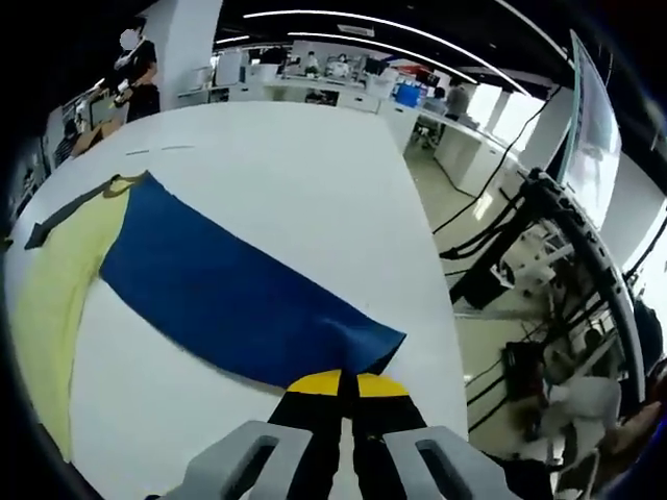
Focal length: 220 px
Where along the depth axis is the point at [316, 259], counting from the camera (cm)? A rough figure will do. 20 cm
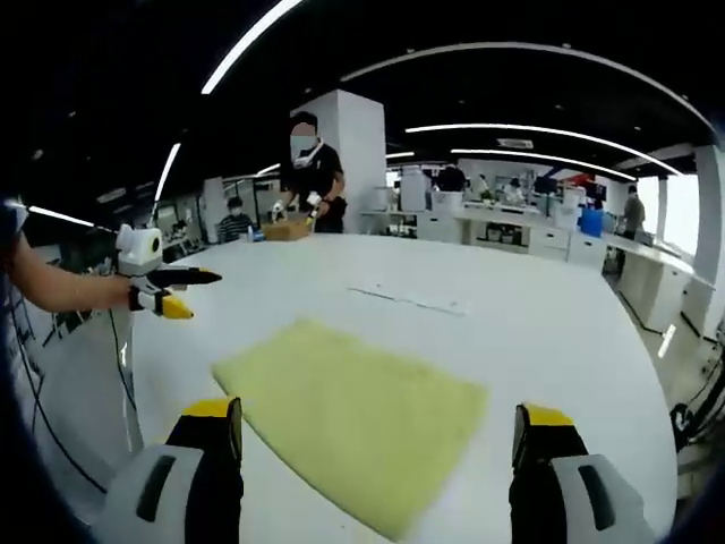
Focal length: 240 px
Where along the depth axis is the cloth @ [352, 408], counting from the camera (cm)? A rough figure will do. 27 cm
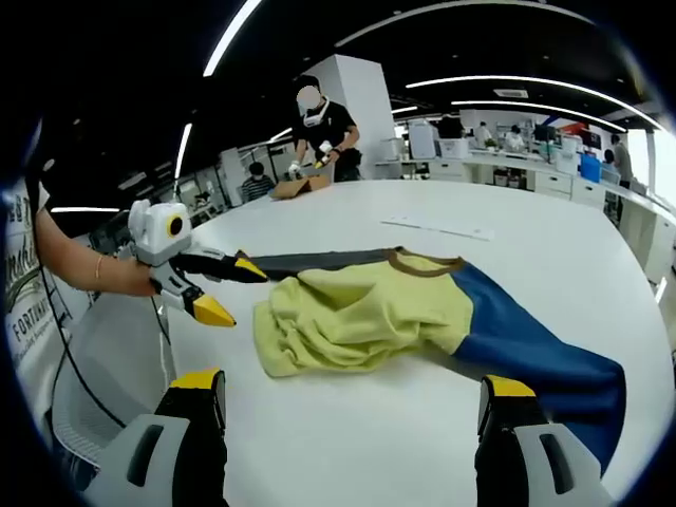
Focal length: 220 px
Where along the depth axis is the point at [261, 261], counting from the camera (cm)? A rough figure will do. 52 cm
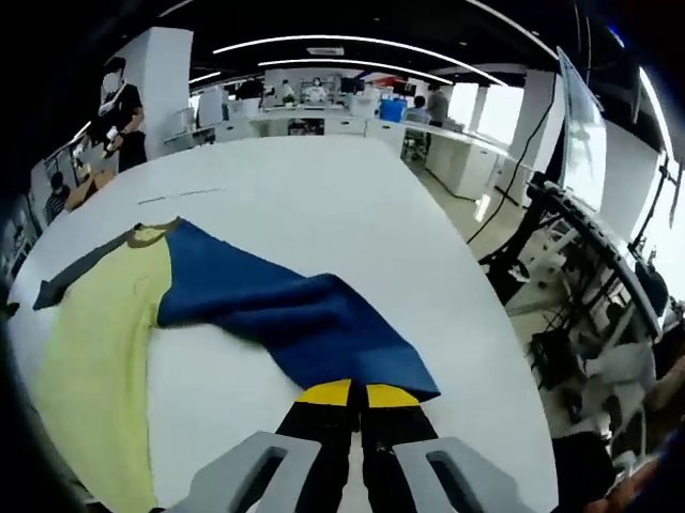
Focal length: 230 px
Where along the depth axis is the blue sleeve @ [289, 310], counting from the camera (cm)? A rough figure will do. 19 cm
